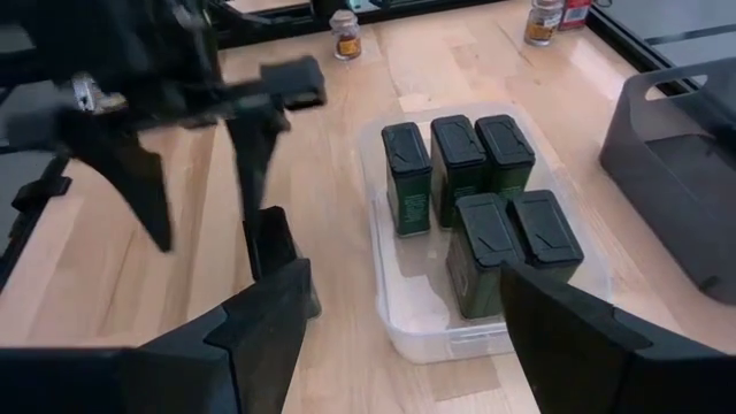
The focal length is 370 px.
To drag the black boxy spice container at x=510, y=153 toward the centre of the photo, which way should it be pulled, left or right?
Left
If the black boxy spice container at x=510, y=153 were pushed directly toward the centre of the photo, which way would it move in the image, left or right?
Left
